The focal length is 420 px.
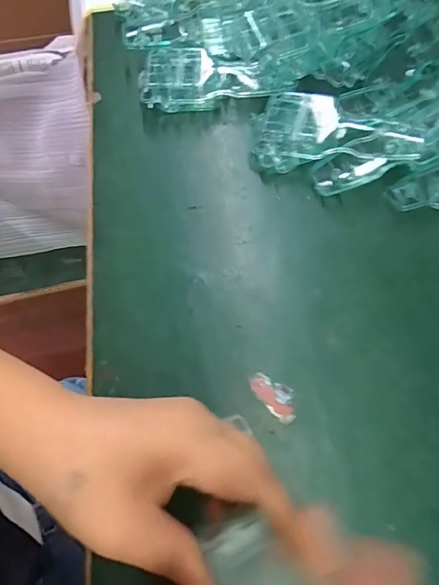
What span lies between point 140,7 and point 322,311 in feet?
1.129

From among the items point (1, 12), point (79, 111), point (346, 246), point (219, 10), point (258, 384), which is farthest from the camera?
point (1, 12)

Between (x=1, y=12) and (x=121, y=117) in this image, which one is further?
(x=1, y=12)

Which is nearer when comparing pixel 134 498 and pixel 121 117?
pixel 134 498

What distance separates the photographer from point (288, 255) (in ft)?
1.039

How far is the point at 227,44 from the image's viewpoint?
1.231 feet

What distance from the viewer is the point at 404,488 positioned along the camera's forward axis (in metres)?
0.253

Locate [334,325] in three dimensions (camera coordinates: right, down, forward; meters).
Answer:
(0.081, 0.023, 0.299)

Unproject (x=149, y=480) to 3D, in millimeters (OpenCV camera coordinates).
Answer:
(-29, 77, 173)

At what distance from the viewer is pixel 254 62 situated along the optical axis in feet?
1.131

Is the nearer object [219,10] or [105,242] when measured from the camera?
[105,242]

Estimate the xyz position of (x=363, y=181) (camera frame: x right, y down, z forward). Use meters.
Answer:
(0.110, -0.085, 0.323)

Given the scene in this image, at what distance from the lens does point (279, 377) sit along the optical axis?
0.285 meters

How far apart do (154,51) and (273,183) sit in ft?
0.528

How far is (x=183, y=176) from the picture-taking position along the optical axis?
1.141ft

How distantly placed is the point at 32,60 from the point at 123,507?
558mm

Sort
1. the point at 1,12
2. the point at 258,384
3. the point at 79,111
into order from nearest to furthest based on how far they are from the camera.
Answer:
the point at 258,384, the point at 79,111, the point at 1,12

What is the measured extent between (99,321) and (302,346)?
14.3cm

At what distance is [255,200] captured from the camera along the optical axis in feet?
1.117

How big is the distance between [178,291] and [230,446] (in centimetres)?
14.2

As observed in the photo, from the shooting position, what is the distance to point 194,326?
0.972 feet

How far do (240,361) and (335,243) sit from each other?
0.115 m

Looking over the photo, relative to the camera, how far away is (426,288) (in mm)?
305
